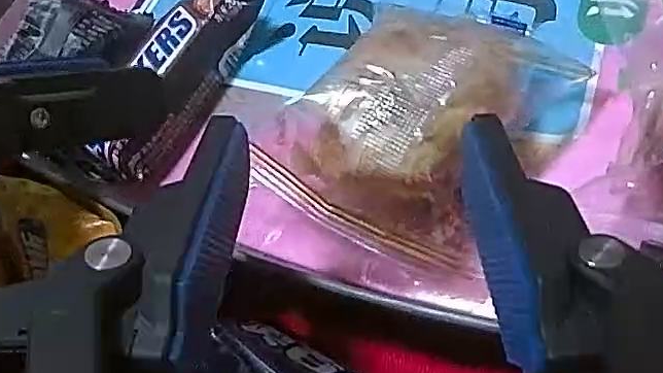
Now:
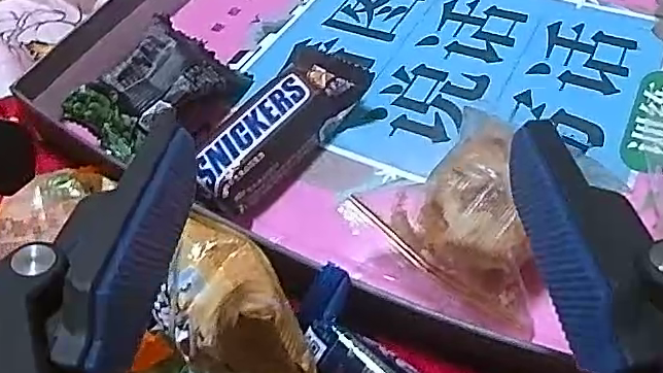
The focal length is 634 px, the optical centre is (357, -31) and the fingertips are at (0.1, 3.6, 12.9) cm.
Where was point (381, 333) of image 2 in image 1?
[284, 309]
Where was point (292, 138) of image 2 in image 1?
[186, 80]
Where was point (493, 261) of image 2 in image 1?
[410, 189]
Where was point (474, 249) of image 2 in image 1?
[380, 177]
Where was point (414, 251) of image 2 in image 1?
[313, 192]
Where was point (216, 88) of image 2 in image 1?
[112, 37]
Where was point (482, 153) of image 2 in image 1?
[378, 51]
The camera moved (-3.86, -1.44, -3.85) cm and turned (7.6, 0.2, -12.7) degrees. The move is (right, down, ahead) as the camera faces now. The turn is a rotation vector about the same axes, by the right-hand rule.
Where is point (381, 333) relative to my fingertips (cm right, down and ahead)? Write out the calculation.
Same point in image 1: (284, 309)
Lens distortion: too large to triangulate
Depth by eye ≈ 15.2 cm
Right of the camera ≈ 0.7 cm
Down from the camera ≈ 9.9 cm
From the fingertips = (right, down, depth) - fingertips = (0.7, 9.9, 15.2) - (0.1, 3.6, 12.9) = (0.6, 6.3, 2.3) cm
Between the fingers? no
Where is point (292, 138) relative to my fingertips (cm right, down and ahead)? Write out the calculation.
Same point in image 1: (186, 80)
Lens distortion: small
Corrected for the turn = (186, 80) rotated by (-7.6, -0.2, 12.7) degrees = (148, 126)
Disparity in x = 148 - 292 = -144 px
Pixels from centre = 148 - 357 = -209 px
Depth = (focal length × move right - pixels from centre × move ahead) / disparity = (634 × (-3.86) - (-209) × (-3.85)) / (-144) = (-2447.24 - 804.65) / (-144) = -3251.89 / (-144) = 22.6 cm
Right of the camera ≈ -2.4 cm
Down from the camera ≈ 6.2 cm
From the fingertips = (right, down, depth) - fingertips = (-2.4, 6.2, 22.6) - (0.1, 3.6, 12.9) = (-2.5, 2.6, 9.7) cm
Between the fingers? no
